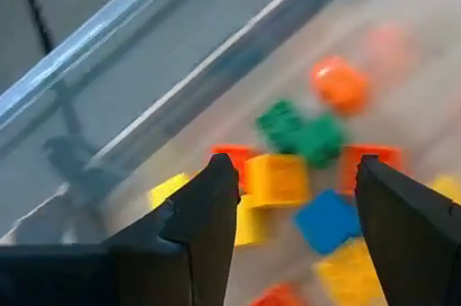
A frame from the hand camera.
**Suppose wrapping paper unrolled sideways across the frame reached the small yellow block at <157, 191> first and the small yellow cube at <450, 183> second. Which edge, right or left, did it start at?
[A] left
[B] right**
A

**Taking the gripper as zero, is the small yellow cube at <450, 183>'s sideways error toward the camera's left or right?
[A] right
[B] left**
A

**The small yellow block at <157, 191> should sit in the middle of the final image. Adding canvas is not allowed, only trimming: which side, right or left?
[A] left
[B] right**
B

